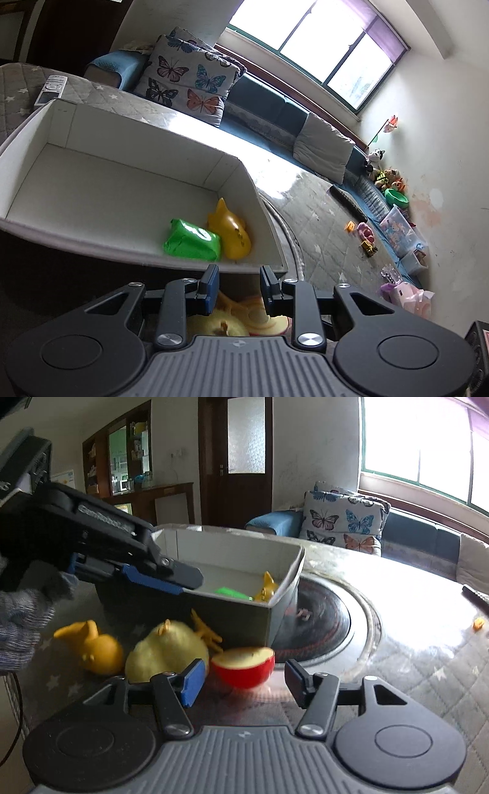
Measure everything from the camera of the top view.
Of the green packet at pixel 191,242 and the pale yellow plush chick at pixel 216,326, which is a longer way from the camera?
The green packet.
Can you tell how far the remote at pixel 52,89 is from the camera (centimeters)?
31 cm.
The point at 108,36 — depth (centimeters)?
143 cm.
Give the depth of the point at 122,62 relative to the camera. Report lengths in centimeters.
103 cm.
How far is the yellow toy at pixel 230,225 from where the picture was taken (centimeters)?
28 cm.
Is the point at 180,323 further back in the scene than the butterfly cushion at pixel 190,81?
No.
